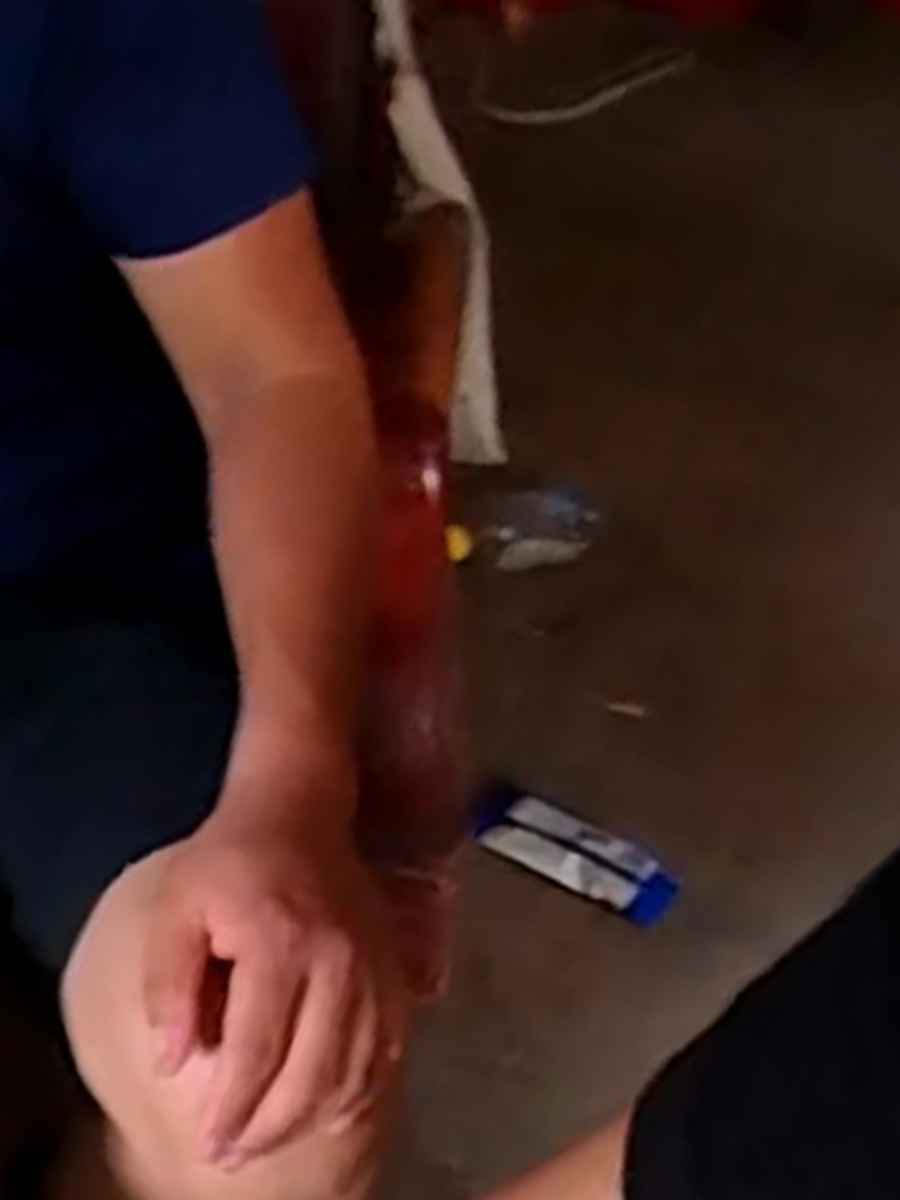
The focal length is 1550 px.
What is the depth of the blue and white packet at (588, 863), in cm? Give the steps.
Opposite edges: (477, 802), (675, 902)
Actual size ≈ 19.5 cm
Size in pixels = √((675 − 477)² + (902 − 802)²) = 222 px
Depth = focal length × actual size ÷ size in pixels = 1550 × 19.5 ÷ 222 = 136.1 cm
